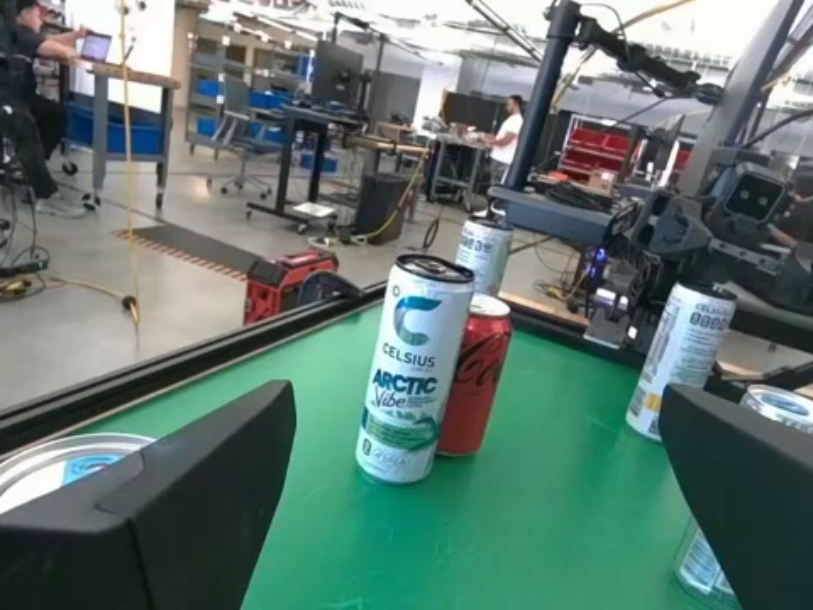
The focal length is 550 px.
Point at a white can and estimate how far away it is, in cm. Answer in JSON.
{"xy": [431, 285], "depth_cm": 33.4}
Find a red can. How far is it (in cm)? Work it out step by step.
Position in the image: (486, 338)
Endpoints: (458, 454), (496, 299)
Span in the image = sqrt((496 - 458)**2 + (454 - 299)**2) = 160 px
Actual span ~ 12.5 cm
Distance from the camera = focal length * actual span / span in the image = 550 * 12.5 / 160 = 43.0 cm
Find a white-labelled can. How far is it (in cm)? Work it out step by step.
Position in the image: (483, 251)
Endpoints: (458, 250), (507, 262)
Span in the image = sqrt((507 - 458)**2 + (262 - 250)**2) = 50 px
Actual span ~ 5.6 cm
Distance from the camera = focal length * actual span / span in the image = 550 * 5.6 / 50 = 61.6 cm
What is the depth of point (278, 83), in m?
4.357
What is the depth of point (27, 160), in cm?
287.5
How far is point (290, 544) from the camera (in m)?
0.311
